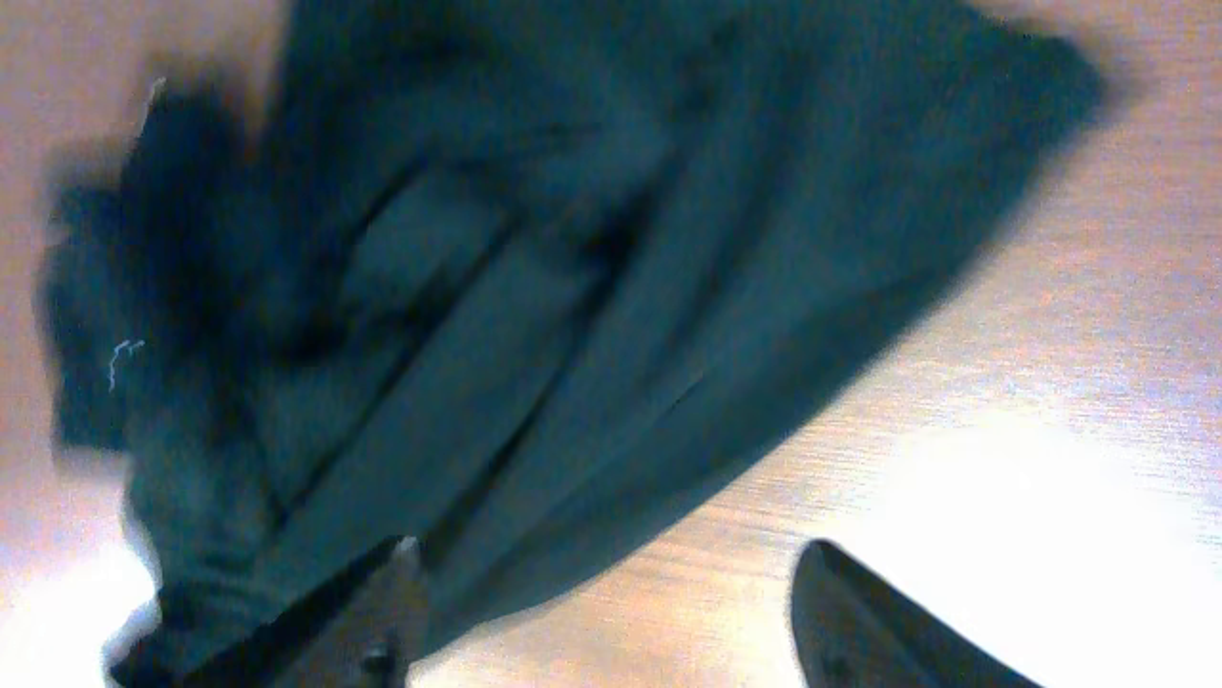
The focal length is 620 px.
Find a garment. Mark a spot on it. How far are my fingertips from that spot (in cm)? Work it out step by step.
Where the fingertips would meet: pixel (604, 569), depth ~ 9.5 cm
Garment: pixel (587, 220), depth ~ 24.7 cm
Ahead = object depth - fingertip depth = 24.7 - 9.5 = 15.2 cm
Right of the fingertips ~ -0.7 cm
Down from the fingertips ~ -8.3 cm
Distance = sqrt(ahead**2 + right**2 + down**2) = sqrt(15.2**2 + (-0.7)**2 + (-8.3)**2) = 17.3 cm
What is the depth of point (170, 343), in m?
0.27
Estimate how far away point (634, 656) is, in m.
0.28
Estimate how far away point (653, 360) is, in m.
0.24
